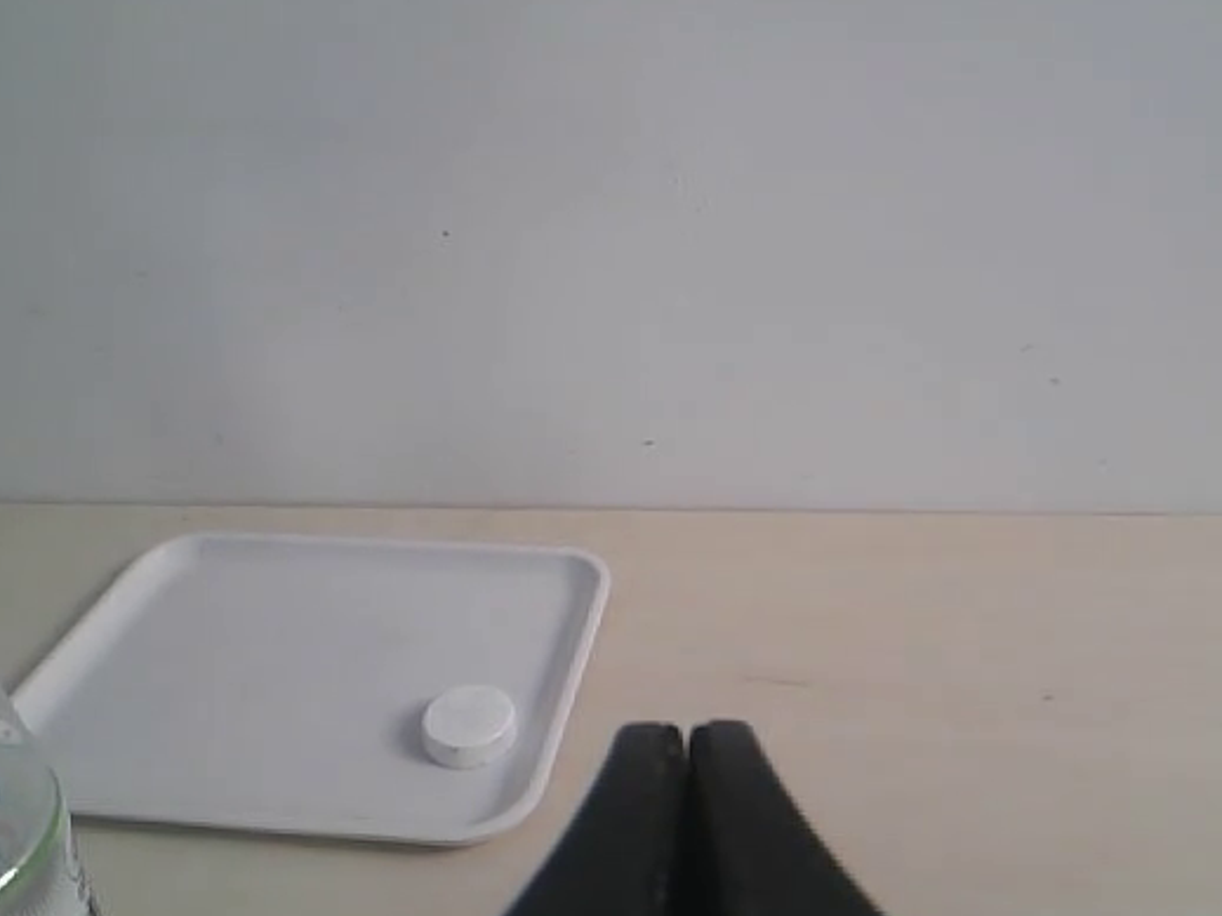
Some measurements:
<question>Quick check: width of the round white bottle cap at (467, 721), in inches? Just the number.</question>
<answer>1.6</answer>
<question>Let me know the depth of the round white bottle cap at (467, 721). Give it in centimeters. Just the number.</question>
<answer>50.6</answer>
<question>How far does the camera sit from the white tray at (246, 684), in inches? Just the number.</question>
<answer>21.7</answer>
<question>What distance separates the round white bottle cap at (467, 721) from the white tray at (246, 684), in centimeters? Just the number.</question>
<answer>12.2</answer>
